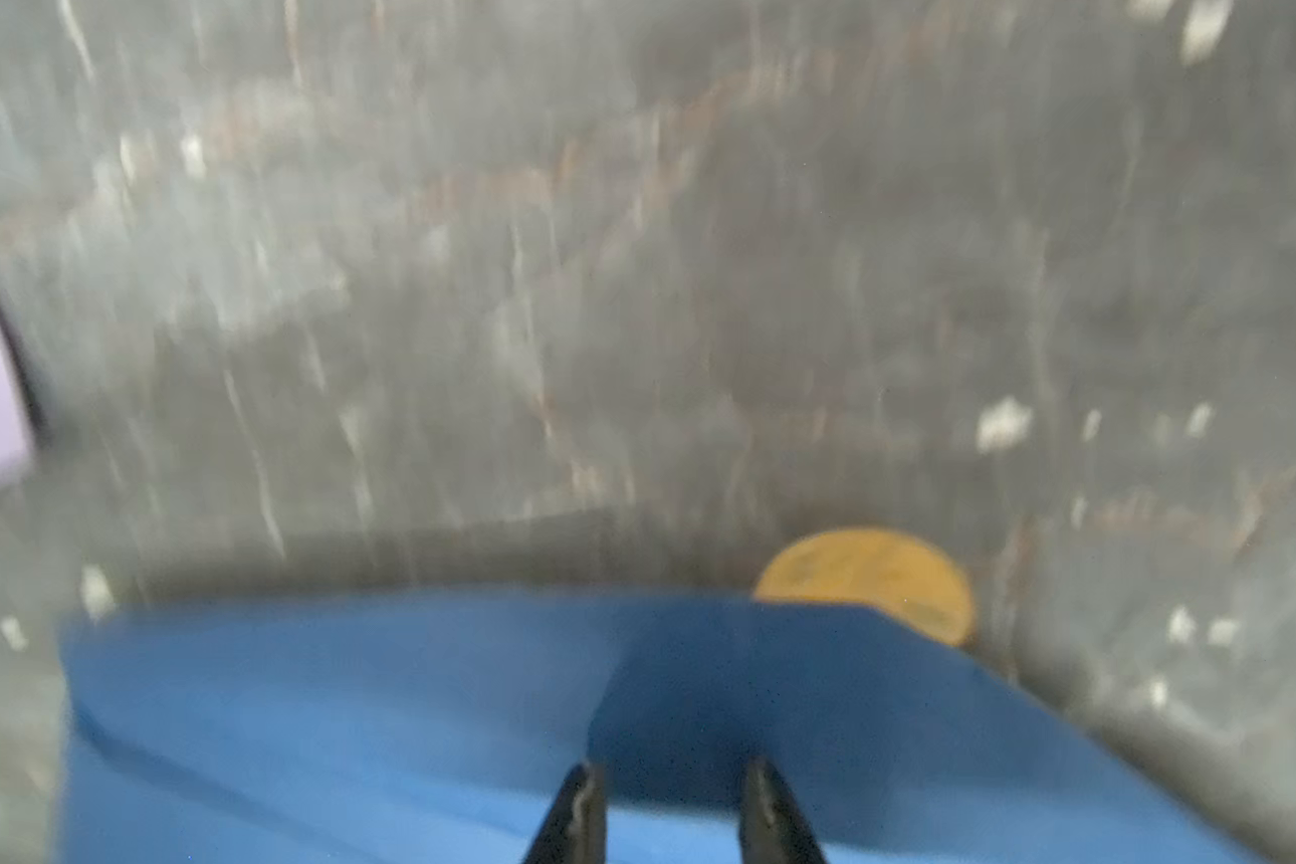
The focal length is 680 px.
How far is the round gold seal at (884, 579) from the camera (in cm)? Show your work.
Actual size ≈ 2.8 cm
Opposite edges: (778, 553), (974, 601)
Apparent size = √((974 - 778)² + (601 - 553)²) = 202 px
Depth = focal length · actual size / apparent size = 680 · 2.8 / 202 = 9.4 cm
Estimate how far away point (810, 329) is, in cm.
9.1
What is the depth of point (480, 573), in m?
0.098
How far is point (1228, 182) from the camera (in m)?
0.085
